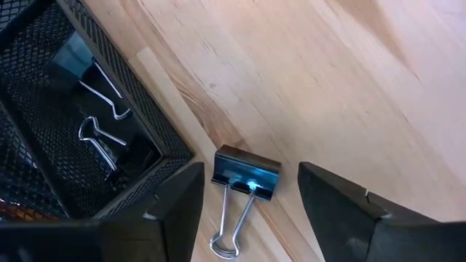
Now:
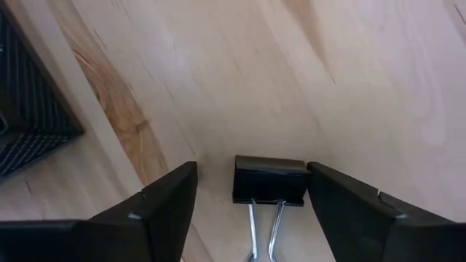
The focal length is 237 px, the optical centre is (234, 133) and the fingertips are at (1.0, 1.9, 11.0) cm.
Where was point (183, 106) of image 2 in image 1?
[273, 122]
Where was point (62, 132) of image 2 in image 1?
[184, 155]
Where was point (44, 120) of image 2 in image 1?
[176, 147]
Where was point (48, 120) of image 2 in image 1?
[177, 147]
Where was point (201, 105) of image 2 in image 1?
[288, 118]
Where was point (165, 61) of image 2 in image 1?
[252, 86]
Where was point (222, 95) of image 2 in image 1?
[306, 107]
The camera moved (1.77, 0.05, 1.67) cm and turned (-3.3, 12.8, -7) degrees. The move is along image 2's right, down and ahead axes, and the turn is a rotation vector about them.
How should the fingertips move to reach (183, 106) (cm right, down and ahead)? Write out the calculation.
Match in image 1: (273, 122)
Lens distortion: small
Without the rotation = (273, 122) rotated by (3.3, -12.8, 7) degrees = (222, 110)
Shift in x = 222 - 183 = 39 px
Pixels from centre = 222 - 234 = -12 px
Depth = (focal length × move right - pixels from centre × move ahead) / shift = (237 × 1.77 - (-12) × 1.67) / 39 = (419.49 - (-20.04)) / 39 = 439.53 / 39 = 11.3 cm
Right of the camera = (x - centre x) × depth / focal length = (183 - 234) × 11.3 / 237 = -2.4 cm
Down from the camera = (y - centre y) × depth / focal length = (106 - 133) × 11.3 / 237 = -1.3 cm
From the fingertips = (right, down, depth) - fingertips = (-2.4, -1.3, 11.3) - (1.0, 1.9, 11.0) = (-3.4, -3.2, 0.3) cm
If I closed now, would that point be between the fingertips? no
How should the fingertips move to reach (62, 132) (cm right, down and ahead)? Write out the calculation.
Match in image 1: (184, 155)
Lens distortion: small
Without the rotation = (184, 155) rotated by (3.3, -12.8, 7) degrees = (124, 132)
Shift in x = 124 - 62 = 62 px
Pixels from centre = 124 - 234 = -110 px
Depth = (focal length × move right - pixels from centre × move ahead) / shift = (237 × 1.77 - (-110) × 1.67) / 62 = (419.49 - (-183.7)) / 62 = 603.19 / 62 = 9.7 cm
Right of the camera = (x - centre x) × depth / focal length = (62 - 234) × 9.7 / 237 = -7.0 cm
Down from the camera = (y - centre y) × depth / focal length = (132 - 133) × 9.7 / 237 = 0.0 cm
From the fingertips = (right, down, depth) - fingertips = (-7.0, 0.0, 9.7) - (1.0, 1.9, 11.0) = (-8.0, -1.9, -1.3) cm
If I closed now, would that point be between the fingertips? no
